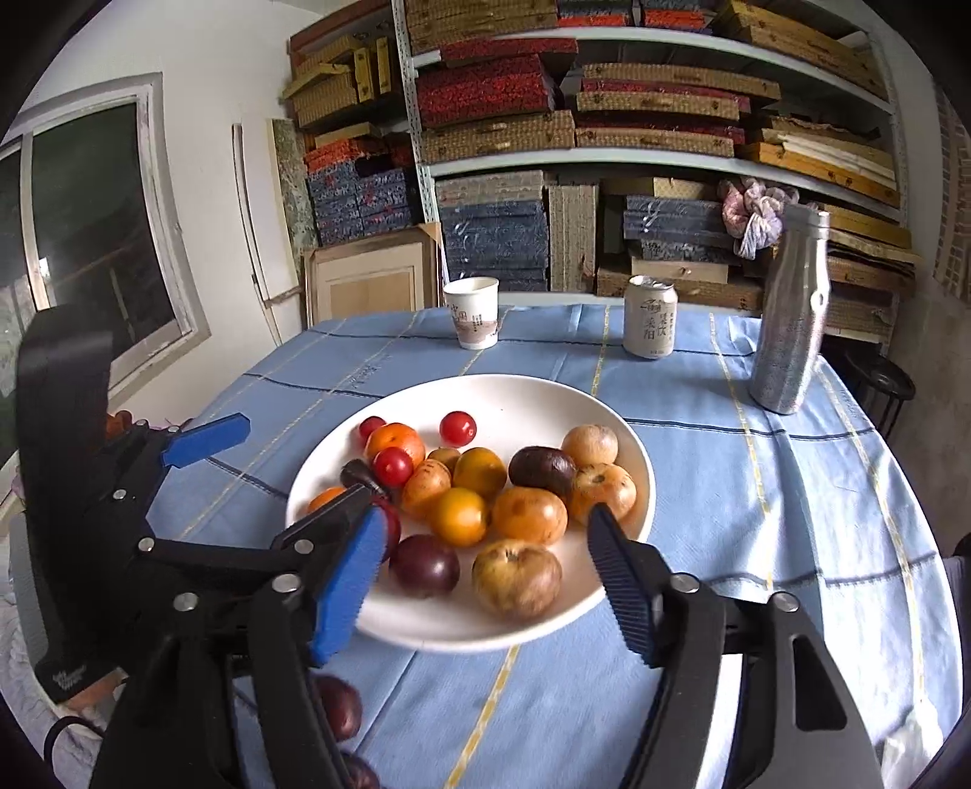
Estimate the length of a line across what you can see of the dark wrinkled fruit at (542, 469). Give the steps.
Actual size ≈ 4.0 cm
Opposite edges: (512, 457), (574, 483)
Apparent size = √((574 - 512)² + (483 - 457)²) = 67 px
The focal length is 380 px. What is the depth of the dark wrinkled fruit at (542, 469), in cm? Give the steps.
Distance from the camera = focal length × actual size / apparent size = 380 × 4.0 / 67 = 22.7 cm
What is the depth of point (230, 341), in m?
1.187
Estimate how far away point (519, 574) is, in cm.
16.8
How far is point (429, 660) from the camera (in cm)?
17.4
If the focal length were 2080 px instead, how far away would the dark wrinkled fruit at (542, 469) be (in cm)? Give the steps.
Distance from the camera = focal length × actual size / apparent size = 2080 × 4.0 / 67 = 124.2 cm
